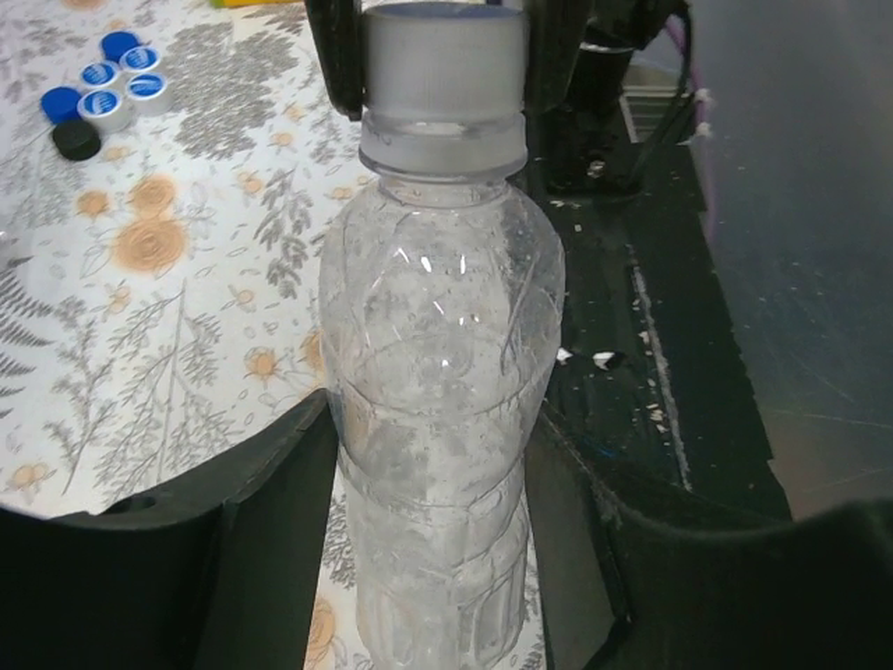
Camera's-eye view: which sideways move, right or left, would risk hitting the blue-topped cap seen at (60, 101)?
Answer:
left
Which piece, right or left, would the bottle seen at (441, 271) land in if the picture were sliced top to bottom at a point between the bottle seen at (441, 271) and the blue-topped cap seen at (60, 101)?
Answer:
right
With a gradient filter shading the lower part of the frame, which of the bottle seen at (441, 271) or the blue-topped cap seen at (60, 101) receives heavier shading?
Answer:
the bottle
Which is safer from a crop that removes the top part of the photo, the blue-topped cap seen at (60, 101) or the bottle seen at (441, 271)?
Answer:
the bottle
